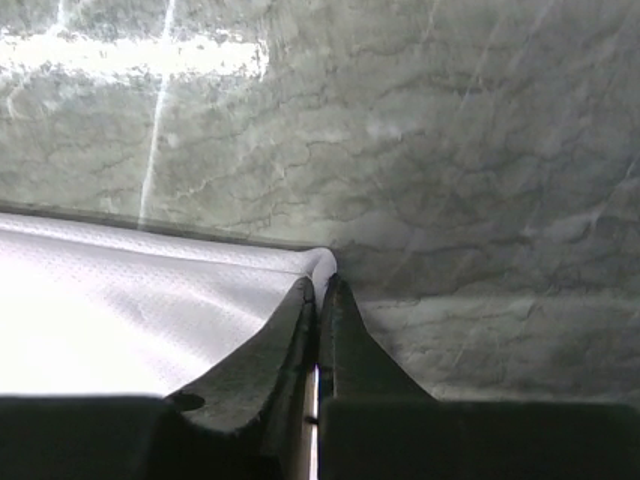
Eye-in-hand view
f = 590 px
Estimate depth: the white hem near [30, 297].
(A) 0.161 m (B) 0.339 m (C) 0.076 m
A
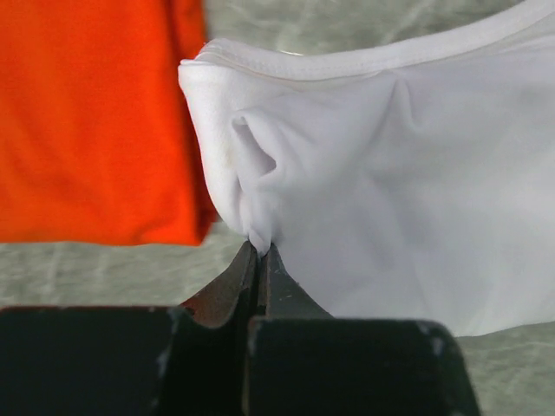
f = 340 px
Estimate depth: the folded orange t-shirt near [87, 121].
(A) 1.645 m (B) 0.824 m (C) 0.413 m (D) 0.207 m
D
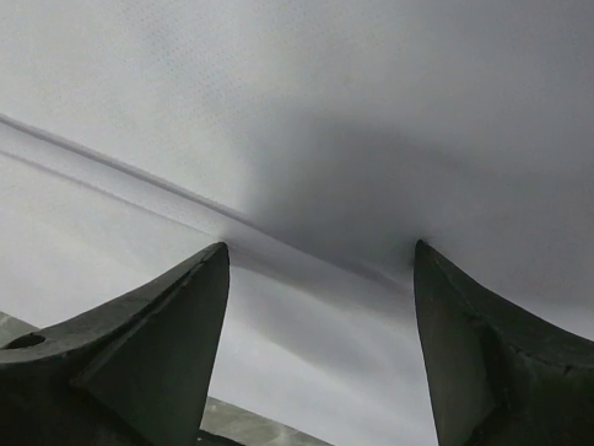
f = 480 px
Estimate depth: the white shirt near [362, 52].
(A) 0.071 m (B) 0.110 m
B
